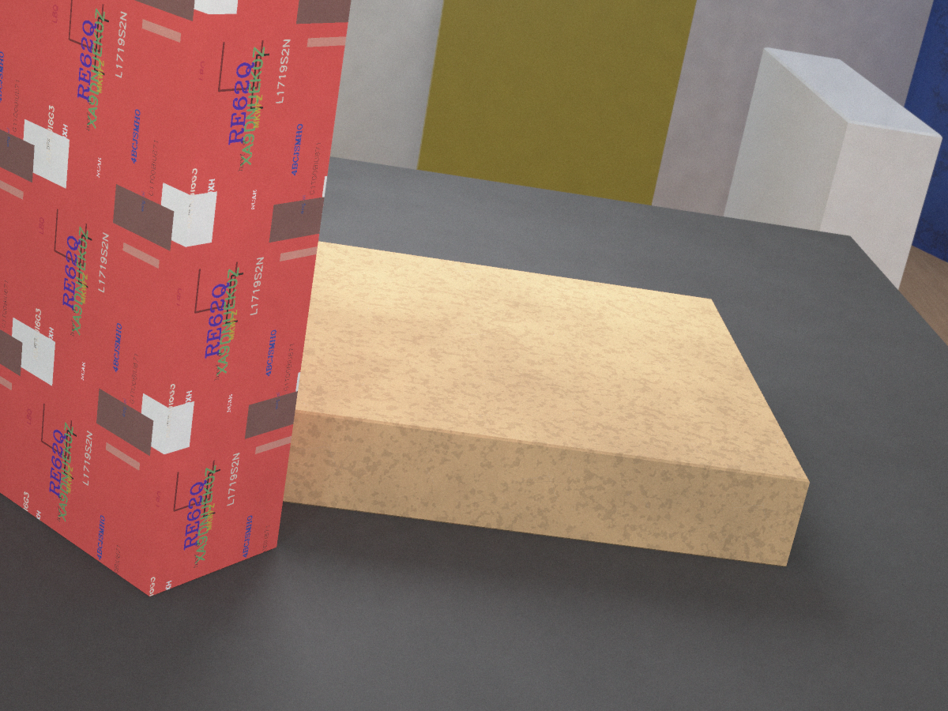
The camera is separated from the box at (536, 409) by 0.568 m.
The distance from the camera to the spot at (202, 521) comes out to 0.479 m.
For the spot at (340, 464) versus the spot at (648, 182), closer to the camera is the spot at (340, 464).
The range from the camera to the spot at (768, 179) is 2.955 m.
